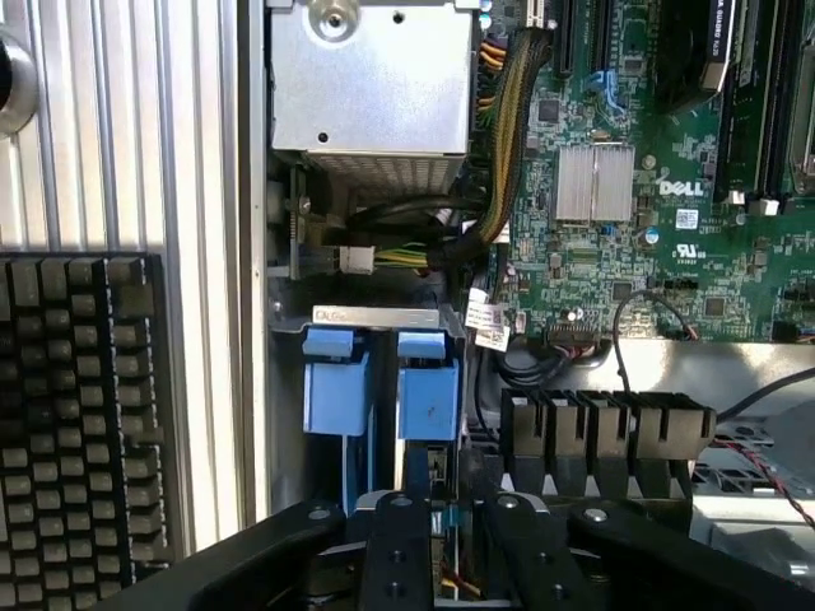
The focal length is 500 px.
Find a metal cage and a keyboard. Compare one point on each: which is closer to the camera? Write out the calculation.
Metal cage: pixel (369, 75), depth ≈ 15.7 cm
Keyboard: pixel (77, 420), depth ≈ 32.0 cm
Depths: 15.7 < 32.0
Closer to the camera: metal cage
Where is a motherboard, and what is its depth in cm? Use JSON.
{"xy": [637, 217], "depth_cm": 30.4}
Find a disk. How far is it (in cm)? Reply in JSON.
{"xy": [428, 388], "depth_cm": 18.0}
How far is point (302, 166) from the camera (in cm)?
19.1
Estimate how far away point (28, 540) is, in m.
0.333
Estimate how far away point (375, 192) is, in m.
0.248
